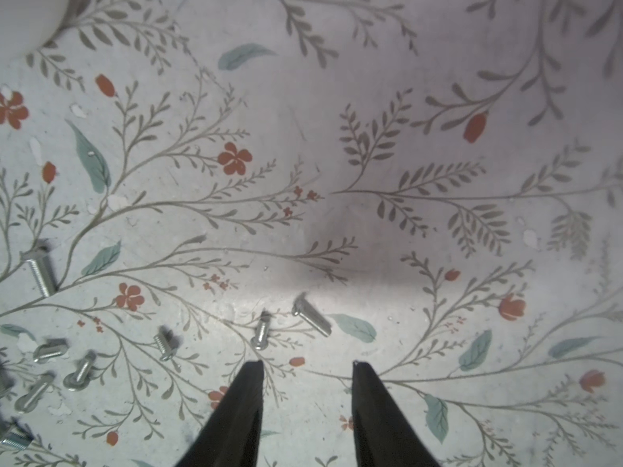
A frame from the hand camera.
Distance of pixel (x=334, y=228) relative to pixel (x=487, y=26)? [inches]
3.7
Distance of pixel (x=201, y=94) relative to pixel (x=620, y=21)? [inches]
6.4
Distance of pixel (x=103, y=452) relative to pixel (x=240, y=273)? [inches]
5.8
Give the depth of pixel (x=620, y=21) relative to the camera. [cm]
9.9
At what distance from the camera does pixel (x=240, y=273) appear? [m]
0.131
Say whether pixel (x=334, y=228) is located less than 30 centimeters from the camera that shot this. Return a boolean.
true
